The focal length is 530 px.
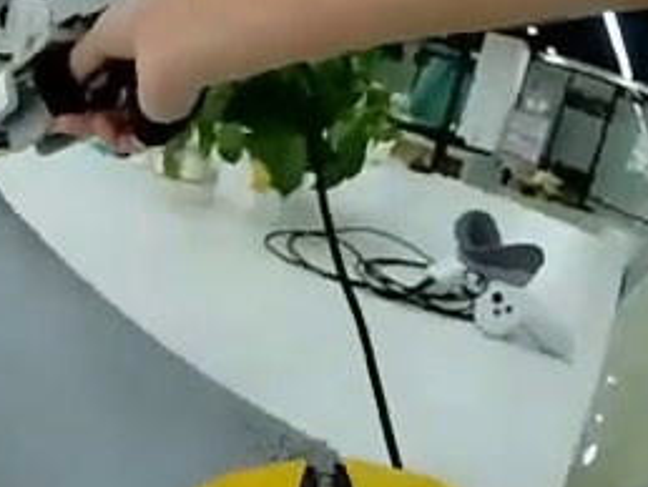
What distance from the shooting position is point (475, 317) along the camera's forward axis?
0.64 metres

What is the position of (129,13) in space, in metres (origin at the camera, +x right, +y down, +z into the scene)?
(-0.092, -0.106, 0.221)

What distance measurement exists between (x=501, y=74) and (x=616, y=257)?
5.95 m

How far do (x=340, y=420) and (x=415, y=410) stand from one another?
0.248 ft

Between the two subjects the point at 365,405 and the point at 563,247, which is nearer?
the point at 365,405

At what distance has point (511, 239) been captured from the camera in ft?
3.80

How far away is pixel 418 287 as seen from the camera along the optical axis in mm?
671

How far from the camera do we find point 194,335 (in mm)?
451

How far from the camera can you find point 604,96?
233.87 inches

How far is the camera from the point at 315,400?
1.348 feet

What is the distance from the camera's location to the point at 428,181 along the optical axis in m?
1.60

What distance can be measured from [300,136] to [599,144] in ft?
21.32

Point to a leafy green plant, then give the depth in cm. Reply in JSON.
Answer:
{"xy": [302, 109], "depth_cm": 71.7}

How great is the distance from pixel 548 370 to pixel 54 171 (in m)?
0.74

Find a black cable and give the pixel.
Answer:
(372, 367)

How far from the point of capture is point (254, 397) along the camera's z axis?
0.39 m

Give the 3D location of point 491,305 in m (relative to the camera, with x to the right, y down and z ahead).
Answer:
(0.207, 0.078, 0.637)

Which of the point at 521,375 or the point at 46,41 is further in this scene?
the point at 521,375

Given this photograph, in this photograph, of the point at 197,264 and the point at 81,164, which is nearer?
the point at 197,264
